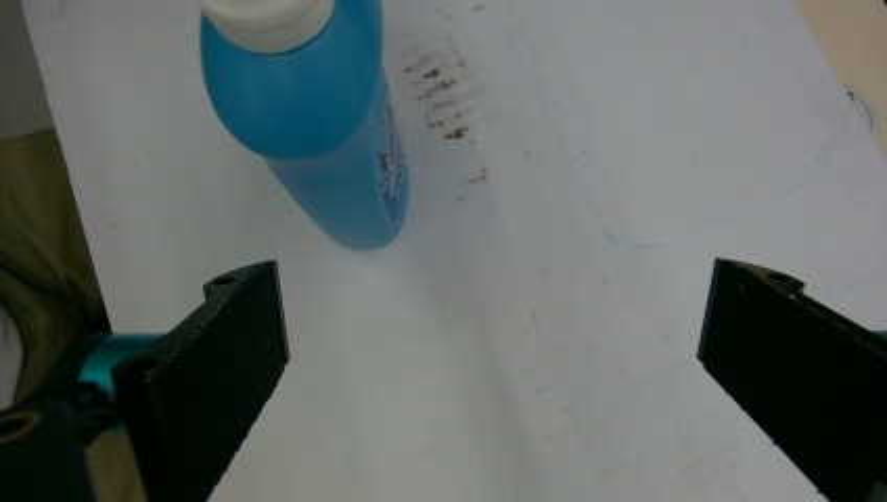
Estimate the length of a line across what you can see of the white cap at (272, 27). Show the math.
Actual size ≈ 2.4 cm
Edges: (216, 27), (323, 27)
Size in pixels = 323 - 216 = 107 px
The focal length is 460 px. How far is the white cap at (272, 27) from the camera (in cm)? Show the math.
Depth = focal length · actual size / size in pixels = 460 · 2.4 / 107 = 10.3 cm
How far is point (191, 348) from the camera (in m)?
0.07
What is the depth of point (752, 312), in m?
0.08
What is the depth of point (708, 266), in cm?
28.8
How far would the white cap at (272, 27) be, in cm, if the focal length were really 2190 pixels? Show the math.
Depth = focal length · actual size / size in pixels = 2190 · 2.4 / 107 = 49.1 cm
